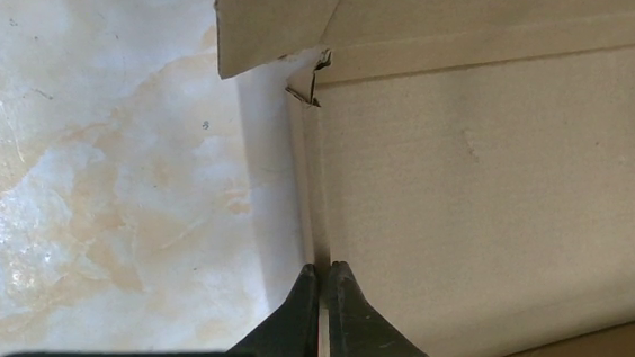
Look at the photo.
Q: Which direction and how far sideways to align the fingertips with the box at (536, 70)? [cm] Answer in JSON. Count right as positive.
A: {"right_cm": 7.4}
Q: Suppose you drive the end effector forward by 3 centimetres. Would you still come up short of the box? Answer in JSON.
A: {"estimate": true}
